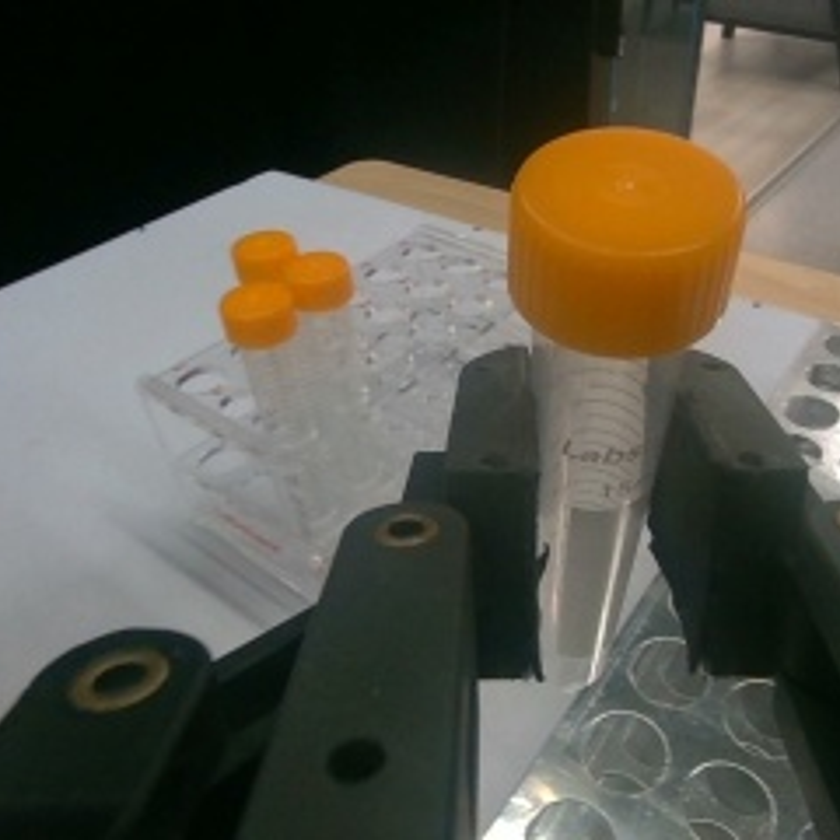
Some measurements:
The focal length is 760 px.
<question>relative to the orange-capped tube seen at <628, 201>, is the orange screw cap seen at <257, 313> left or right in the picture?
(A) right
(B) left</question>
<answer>(B)</answer>
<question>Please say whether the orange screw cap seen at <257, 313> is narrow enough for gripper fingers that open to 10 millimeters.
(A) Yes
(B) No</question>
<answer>(B)</answer>
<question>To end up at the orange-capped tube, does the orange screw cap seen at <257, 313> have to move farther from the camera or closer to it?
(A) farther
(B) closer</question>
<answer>(B)</answer>
